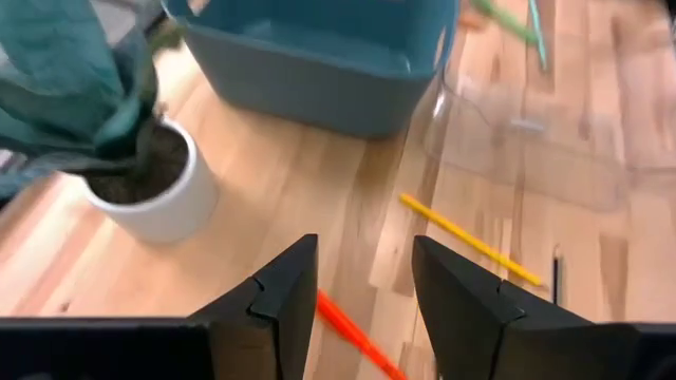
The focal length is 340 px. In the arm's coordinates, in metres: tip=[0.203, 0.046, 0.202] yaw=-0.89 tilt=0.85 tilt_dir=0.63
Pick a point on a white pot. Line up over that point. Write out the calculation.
White pot: at (163, 220)
Spot straight below the gripper: (338, 332)
Error right in the picture ≈ -0.155 m
Error up in the picture ≈ 0.085 m
Picture right, in the arm's axes = (cos(yaw), sin(yaw)) = (cos(-0.89), sin(-0.89)) = (0.629, -0.777)
Picture up, in the arm's axes = (-sin(yaw), cos(yaw)) = (0.777, 0.629)
Move = error right · picture right + error up · picture up = -0.155 · (0.629, -0.777) + 0.085 · (0.777, 0.629) = (-0.031, 0.174) m
New position = tip + move = (0.203, 0.046) + (-0.031, 0.174) = (0.172, 0.220) m
Distance to move = √((-0.031)² + 0.174²) = 0.177 m
Lined up already (within 0.02 m)? 0.177 ≥ 0.02, so no
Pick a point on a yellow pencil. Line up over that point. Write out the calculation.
Yellow pencil: at (442, 222)
Spot straight below the gripper: (338, 332)
Error right in the picture ≈ 0.107 m
Error up in the picture ≈ 0.108 m
Picture right, in the arm's axes = (cos(yaw), sin(yaw)) = (cos(-0.89), sin(-0.89)) = (0.629, -0.777)
Picture up, in the arm's axes = (-sin(yaw), cos(yaw)) = (0.777, 0.629)
Move = error right · picture right + error up · picture up = 0.107 · (0.629, -0.777) + 0.108 · (0.777, 0.629) = (0.151, -0.015) m
New position = tip + move = (0.203, 0.046) + (0.151, -0.015) = (0.354, 0.031) m
Distance to move = √(0.151² + (-0.015)²) = 0.152 m
Lined up already (within 0.02 m)? 0.152 ≥ 0.02, so no
